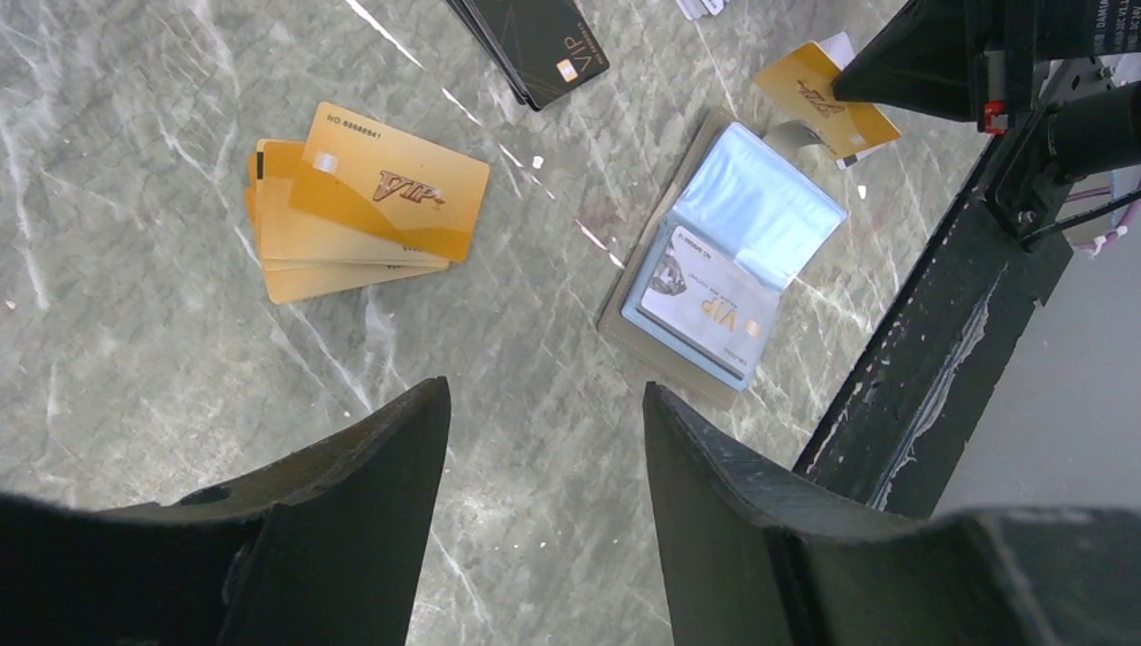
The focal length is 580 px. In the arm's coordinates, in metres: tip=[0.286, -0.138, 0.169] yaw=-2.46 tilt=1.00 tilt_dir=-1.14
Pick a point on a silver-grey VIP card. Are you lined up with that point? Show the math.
Silver-grey VIP card: at (707, 299)
Spot straight below the gripper: (444, 378)
Error right in the image ~ 0.148 m
Error up in the image ~ 0.046 m
Image right, in the arm's axes = (cos(yaw), sin(yaw)) = (cos(-2.46), sin(-2.46)) = (-0.777, -0.630)
Image up, in the arm's axes = (-sin(yaw), cos(yaw)) = (0.630, -0.777)
Move = error right * image right + error up * image up = 0.148 * (-0.777, -0.630) + 0.046 * (0.630, -0.777) = (-0.086, -0.129) m
Target = tip + move = (0.286, -0.138) + (-0.086, -0.129) = (0.200, -0.267) m
Distance to move = sqrt((-0.086)**2 + (-0.129)**2) = 0.155 m
Lined up (within 0.02 m)? 0.155 >= 0.02, so no
